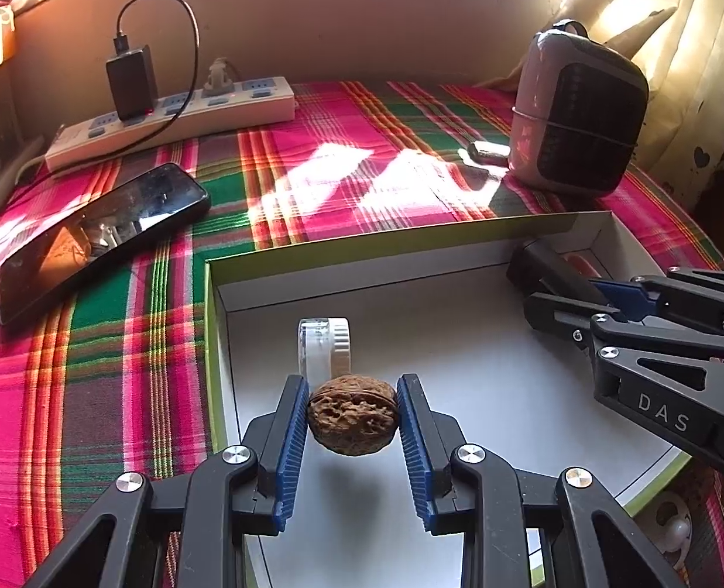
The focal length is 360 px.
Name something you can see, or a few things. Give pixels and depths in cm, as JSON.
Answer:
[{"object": "white box", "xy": [498, 364], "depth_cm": 15.7}, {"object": "power strip", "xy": [181, 126], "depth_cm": 26.9}, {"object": "black phone", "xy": [100, 239], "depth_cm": 17.5}, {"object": "small white capped jar", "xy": [322, 350], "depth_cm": 12.5}, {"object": "brown walnut", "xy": [353, 415], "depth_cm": 10.3}, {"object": "plaid cloth", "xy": [59, 364], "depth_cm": 13.3}]

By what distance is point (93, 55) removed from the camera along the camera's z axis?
0.935 ft

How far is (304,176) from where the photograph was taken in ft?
0.788

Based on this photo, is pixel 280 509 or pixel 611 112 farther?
pixel 611 112

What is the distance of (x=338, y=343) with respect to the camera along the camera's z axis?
12.7cm

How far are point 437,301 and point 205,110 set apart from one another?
0.259 meters

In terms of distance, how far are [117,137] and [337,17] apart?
304 millimetres

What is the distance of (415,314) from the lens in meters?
0.171

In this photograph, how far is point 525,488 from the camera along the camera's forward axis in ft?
0.222

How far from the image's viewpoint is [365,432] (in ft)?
0.339

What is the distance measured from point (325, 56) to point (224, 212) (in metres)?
0.320

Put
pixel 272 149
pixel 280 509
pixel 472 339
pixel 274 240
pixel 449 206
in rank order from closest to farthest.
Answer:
pixel 280 509 < pixel 472 339 < pixel 274 240 < pixel 449 206 < pixel 272 149

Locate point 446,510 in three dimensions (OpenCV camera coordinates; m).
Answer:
(0.018, 0.045, 0.065)

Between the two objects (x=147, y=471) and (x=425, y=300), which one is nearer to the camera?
(x=147, y=471)

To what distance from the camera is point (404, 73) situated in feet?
1.431

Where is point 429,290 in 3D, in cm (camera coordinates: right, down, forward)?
(3.4, -0.2, 18.1)

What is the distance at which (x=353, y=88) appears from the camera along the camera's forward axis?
38.3 cm

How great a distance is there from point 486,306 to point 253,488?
0.144 metres
